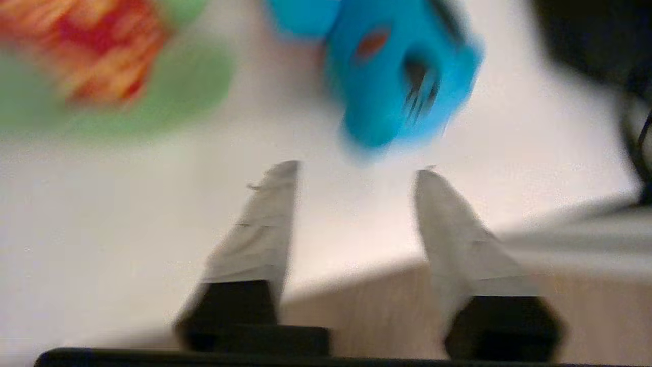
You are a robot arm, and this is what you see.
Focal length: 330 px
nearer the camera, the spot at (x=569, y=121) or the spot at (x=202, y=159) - the spot at (x=202, y=159)
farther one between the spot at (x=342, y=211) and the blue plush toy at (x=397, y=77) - the spot at (x=342, y=211)
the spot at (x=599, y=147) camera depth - 35 cm
